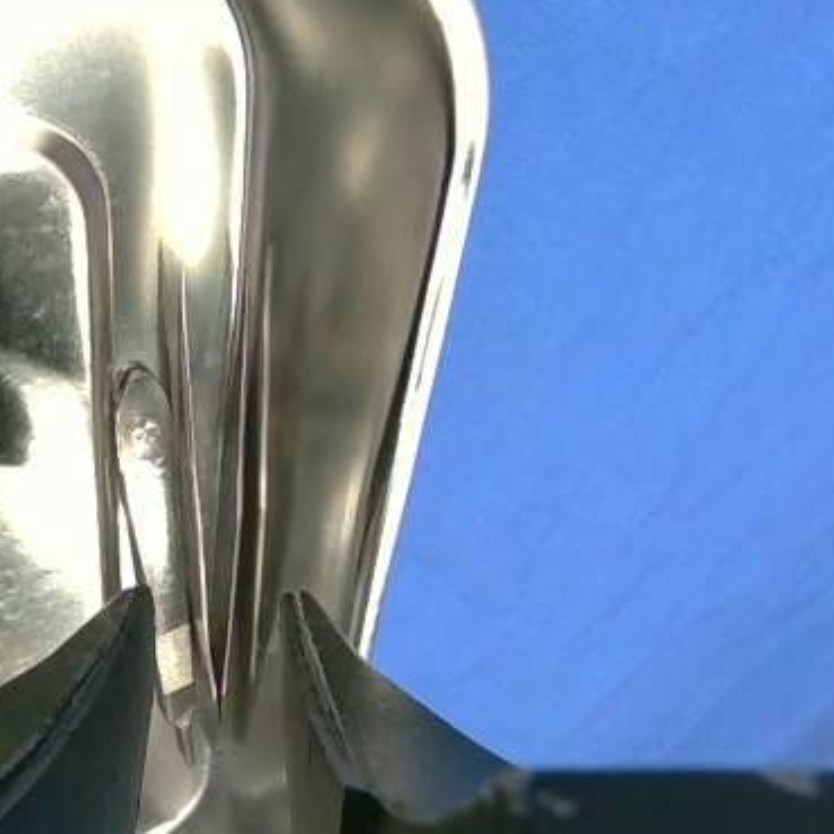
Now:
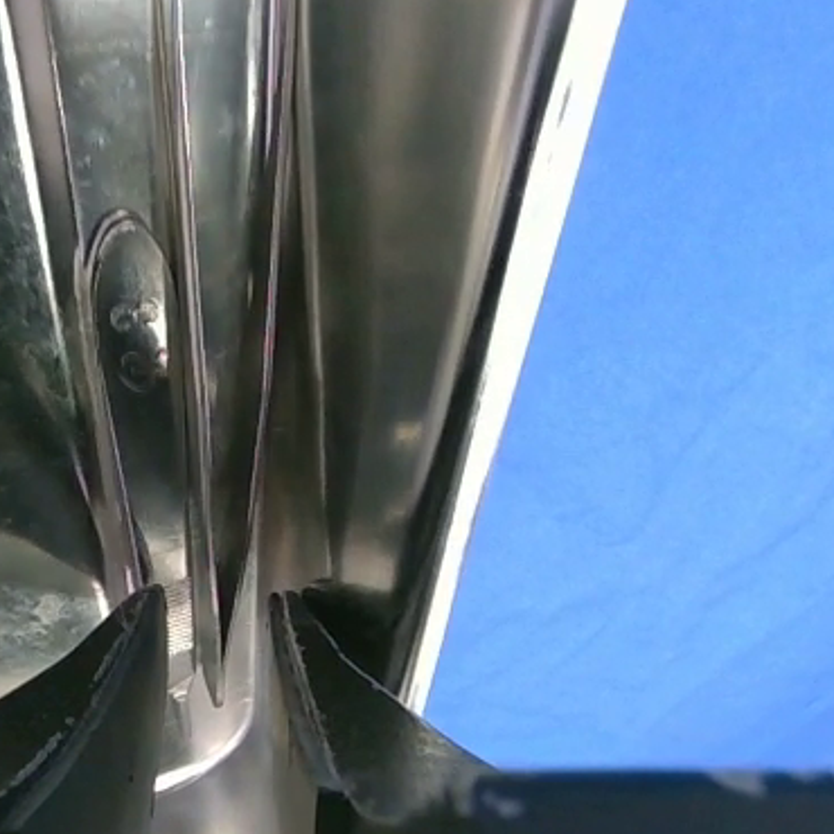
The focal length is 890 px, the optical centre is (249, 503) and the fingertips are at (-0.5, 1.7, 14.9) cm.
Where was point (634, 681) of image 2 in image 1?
[526, 729]
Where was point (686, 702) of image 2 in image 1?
[565, 745]
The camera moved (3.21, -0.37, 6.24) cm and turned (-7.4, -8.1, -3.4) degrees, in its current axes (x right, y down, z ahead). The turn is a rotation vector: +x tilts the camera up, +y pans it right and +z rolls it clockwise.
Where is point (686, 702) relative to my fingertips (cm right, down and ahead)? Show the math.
Match in image 1: (565, 745)
Lens distortion: small
With the camera's turn undone = (565, 745) rotated by (7.4, 8.1, 3.4) degrees = (691, 658)
Disparity in y = 658 − 702 = -44 px
Pixels from centre = 658 − 503 = 155 px
Depth = (focal length × move down − pixels from centre × move ahead) ÷ disparity = (890 × (-0.37) − 155 × 6.24) ÷ (-44) = (-329.3 − 967.2) ÷ (-44) = -1296.5 ÷ (-44) = 29.5 cm
Right of the camera = (x − centre x) × depth ÷ focal length = (686 − 249) × 29.5 ÷ 890 = 14.5 cm
Down from the camera = (y − centre y) × depth ÷ focal length = (702 − 503) × 29.5 ÷ 890 = 6.6 cm
From the fingertips = (right, down, depth) − fingertips = (14.5, 6.6, 29.5) − (-0.5, 1.7, 14.9) = (15.0, 4.9, 14.6) cm
Between the fingers? no
